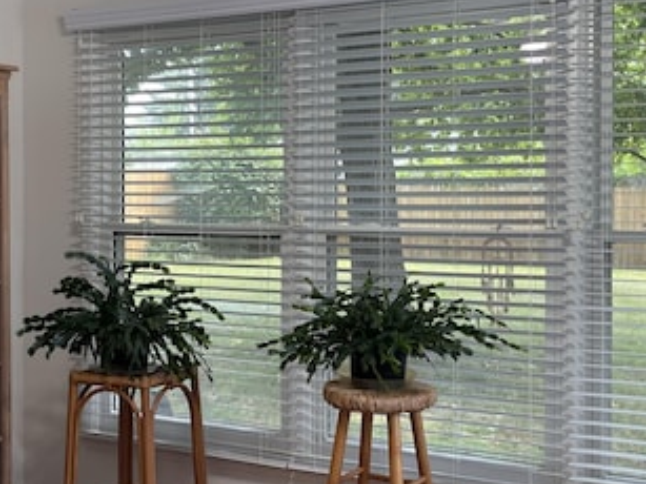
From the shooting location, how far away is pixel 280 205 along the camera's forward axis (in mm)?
3815

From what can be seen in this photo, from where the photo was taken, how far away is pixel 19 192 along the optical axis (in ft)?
14.3

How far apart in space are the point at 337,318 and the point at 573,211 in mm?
867

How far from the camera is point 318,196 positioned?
3739 millimetres

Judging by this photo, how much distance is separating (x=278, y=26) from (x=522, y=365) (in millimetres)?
1529

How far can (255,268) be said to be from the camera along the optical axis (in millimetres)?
3877

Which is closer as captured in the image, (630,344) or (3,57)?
(630,344)

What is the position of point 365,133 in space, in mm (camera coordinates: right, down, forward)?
(151, -393, 3638)

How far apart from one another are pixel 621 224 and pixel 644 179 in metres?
0.16

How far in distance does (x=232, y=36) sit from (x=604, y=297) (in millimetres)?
1691

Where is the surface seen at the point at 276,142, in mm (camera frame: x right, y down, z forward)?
(-178, -382, 3814)

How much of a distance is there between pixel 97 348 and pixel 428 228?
1.24 meters

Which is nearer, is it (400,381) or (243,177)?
(400,381)

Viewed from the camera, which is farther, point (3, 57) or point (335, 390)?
point (3, 57)

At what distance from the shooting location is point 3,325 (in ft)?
12.4

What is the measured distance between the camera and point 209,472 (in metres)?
3.97

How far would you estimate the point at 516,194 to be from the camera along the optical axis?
3407 mm

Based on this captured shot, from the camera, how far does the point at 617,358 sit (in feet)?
10.9

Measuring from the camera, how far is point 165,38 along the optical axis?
13.1ft

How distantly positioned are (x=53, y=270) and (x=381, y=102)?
65.7 inches

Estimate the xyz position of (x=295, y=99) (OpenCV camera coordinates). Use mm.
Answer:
(-104, -535, 3759)
